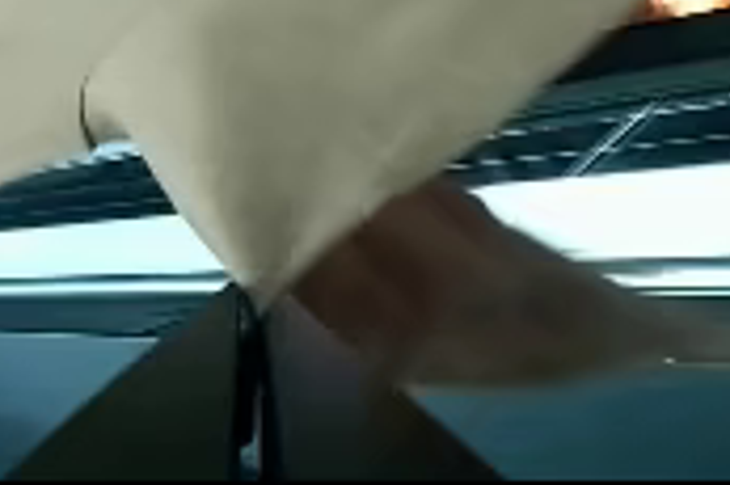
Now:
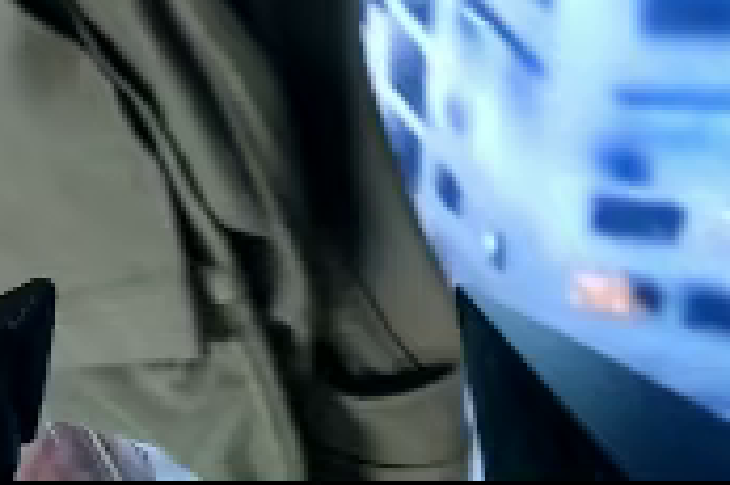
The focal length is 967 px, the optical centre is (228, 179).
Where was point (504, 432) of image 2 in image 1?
on the gripper
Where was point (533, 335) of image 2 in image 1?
on the gripper
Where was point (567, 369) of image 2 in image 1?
on the gripper
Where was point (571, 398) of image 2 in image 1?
on the gripper
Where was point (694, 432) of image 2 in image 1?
on the gripper
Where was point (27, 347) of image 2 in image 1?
on the gripper
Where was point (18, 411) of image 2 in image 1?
on the gripper
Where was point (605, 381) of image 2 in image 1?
on the gripper
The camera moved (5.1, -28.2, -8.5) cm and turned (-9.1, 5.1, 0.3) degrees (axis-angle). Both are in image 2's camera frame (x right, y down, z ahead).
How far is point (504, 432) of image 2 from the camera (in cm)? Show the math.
In image 1: it moves with the camera, so can't triangulate
Depth by eye ~ 14.0 cm
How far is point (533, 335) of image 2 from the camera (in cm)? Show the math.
In image 1: it moves with the camera, so can't triangulate
Depth by eye ~ 13.7 cm
